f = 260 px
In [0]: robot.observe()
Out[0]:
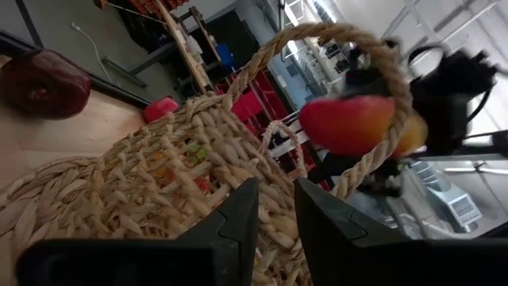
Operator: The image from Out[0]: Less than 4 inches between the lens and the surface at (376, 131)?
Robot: No.
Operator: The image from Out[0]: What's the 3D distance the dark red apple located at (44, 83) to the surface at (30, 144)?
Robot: 2.6 inches.
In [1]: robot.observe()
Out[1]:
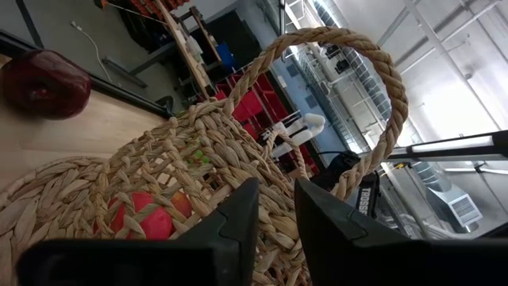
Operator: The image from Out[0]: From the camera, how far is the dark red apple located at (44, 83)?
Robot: 10.4 inches.
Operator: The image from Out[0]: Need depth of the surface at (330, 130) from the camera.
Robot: 9.9 inches.
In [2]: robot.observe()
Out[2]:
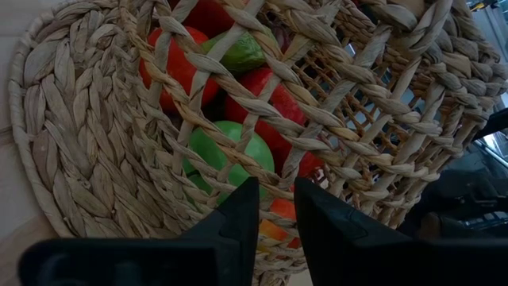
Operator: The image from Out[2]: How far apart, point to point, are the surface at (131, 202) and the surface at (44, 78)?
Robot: 4.4 inches.
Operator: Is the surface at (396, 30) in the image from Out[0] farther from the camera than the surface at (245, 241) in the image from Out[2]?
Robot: Yes.
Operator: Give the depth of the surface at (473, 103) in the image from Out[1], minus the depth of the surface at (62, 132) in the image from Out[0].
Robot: 77.4 inches.
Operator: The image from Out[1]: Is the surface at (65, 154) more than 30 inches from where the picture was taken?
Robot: No.
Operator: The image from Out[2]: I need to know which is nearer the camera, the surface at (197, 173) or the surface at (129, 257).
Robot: The surface at (129, 257).
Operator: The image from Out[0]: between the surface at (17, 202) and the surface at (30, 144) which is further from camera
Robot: The surface at (30, 144).
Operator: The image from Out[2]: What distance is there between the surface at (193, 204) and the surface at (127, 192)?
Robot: 2.5 inches.
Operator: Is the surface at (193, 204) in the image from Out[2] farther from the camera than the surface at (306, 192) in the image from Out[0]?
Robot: Yes.
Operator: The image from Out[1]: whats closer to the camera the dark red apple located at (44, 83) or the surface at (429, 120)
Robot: The dark red apple located at (44, 83).
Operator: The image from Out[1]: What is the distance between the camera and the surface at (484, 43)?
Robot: 77.4 inches.
